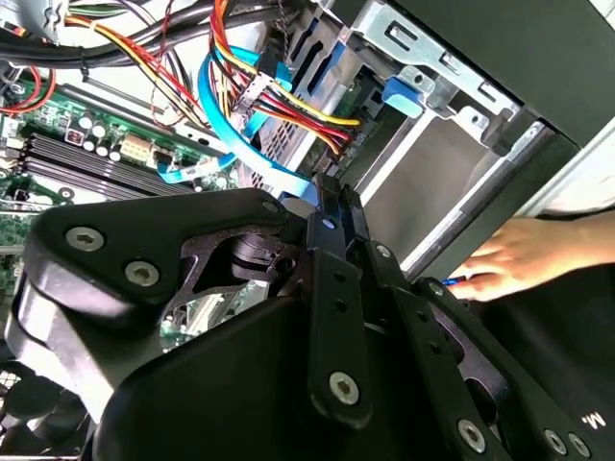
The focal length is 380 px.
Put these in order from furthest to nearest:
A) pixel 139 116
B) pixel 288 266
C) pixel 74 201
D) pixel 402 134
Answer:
pixel 74 201 > pixel 139 116 > pixel 402 134 > pixel 288 266

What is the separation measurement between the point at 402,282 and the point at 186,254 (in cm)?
6.5

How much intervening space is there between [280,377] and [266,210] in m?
0.052

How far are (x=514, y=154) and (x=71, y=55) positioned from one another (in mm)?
235

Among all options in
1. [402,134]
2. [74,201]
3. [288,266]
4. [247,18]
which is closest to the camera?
[288,266]

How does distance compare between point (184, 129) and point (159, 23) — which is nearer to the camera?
point (159, 23)

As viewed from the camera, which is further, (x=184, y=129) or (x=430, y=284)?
(x=184, y=129)

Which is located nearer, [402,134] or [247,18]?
[402,134]

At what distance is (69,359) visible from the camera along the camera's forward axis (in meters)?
0.070

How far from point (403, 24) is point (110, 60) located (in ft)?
0.573

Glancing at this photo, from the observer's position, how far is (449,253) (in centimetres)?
19.7

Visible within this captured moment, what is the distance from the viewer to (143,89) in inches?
10.79

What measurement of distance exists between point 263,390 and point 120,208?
0.161 ft

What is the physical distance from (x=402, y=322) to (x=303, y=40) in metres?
0.191

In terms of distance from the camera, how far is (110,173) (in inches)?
11.54

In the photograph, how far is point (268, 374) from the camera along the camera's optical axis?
70 millimetres

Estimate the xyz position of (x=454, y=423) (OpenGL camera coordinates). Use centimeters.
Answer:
(2.6, -3.5, -6.7)

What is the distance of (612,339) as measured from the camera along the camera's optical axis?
1.931 ft

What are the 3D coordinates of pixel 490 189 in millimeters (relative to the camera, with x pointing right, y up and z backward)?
(87, 18, -180)

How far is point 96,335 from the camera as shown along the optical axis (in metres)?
0.068

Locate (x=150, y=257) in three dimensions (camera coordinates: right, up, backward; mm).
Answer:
(-31, -6, -74)

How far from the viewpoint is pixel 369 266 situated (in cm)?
11.7

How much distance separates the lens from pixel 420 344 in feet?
0.275
